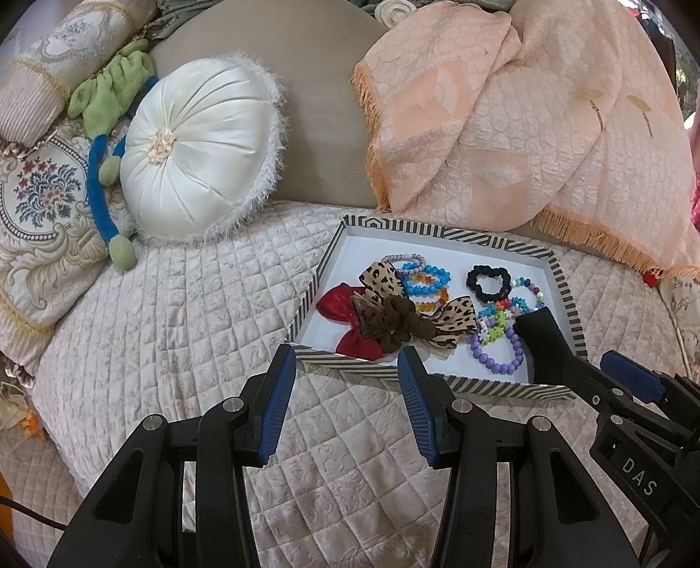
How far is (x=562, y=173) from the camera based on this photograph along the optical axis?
12.35 inches

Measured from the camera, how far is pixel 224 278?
1.239 feet

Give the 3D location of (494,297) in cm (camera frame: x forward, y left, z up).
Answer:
(31.1, -17.6, -1.6)

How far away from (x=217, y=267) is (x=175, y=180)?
0.17 m

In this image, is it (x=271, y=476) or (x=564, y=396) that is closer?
(x=271, y=476)

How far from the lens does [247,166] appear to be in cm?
39.0

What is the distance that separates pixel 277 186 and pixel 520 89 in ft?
1.67

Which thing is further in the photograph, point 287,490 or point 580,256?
point 580,256

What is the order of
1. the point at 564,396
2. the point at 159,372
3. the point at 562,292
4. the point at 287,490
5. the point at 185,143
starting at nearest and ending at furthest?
the point at 287,490, the point at 564,396, the point at 159,372, the point at 562,292, the point at 185,143

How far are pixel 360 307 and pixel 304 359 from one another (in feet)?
0.26

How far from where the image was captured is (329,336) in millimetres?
301

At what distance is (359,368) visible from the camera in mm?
254

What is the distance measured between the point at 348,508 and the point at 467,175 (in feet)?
1.53

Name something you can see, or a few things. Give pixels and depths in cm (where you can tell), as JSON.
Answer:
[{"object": "quilted bedspread", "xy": [190, 316], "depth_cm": 32.7}, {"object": "peach fringed throw", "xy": [530, 126], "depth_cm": 31.8}, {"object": "purple bead bracelet", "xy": [495, 353]}, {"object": "round white cushion", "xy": [199, 144], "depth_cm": 36.2}, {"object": "striped-rim tray", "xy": [439, 229], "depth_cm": 38.0}, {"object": "leopard bow", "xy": [457, 324], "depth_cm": 28.7}]

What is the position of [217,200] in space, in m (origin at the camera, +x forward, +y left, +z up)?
(0.393, 0.209, 0.133)

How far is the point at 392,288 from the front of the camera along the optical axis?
0.968ft

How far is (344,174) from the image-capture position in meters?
0.50

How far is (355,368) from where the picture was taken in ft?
0.84
